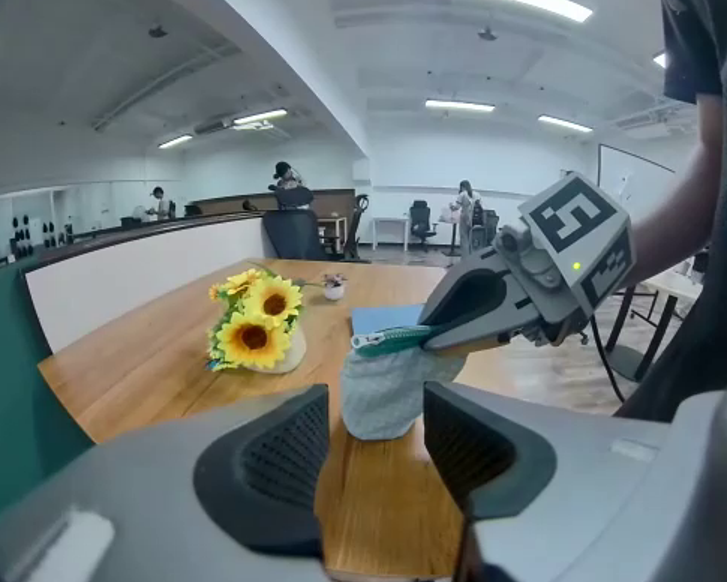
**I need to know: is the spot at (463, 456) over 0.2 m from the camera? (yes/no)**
No

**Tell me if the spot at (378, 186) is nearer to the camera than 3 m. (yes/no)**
No

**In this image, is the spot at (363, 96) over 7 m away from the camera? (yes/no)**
No

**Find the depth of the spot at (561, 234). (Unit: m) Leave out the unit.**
0.12

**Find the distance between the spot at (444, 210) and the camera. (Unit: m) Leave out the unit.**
4.69

